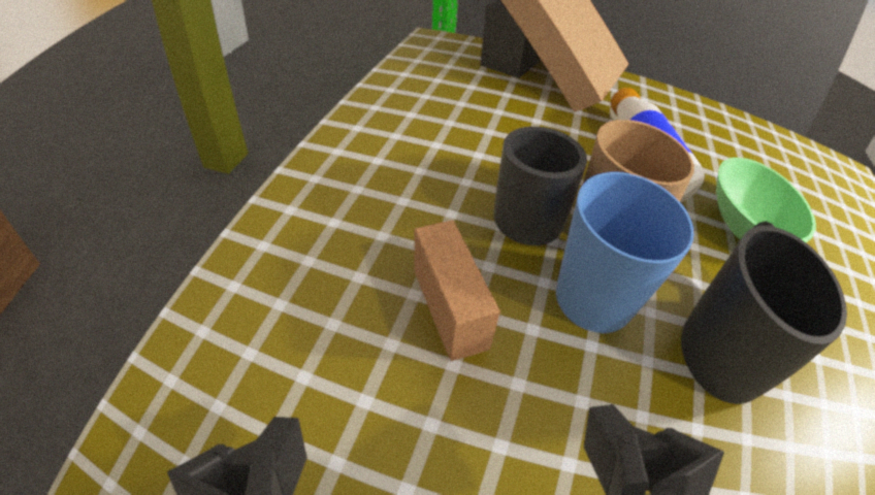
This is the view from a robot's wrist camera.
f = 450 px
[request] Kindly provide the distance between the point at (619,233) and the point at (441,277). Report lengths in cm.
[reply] 12 cm
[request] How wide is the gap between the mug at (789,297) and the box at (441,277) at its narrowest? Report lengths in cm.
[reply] 12 cm
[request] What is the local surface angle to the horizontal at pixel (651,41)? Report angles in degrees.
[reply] 90 degrees
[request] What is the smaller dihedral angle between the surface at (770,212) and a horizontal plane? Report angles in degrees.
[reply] 43 degrees
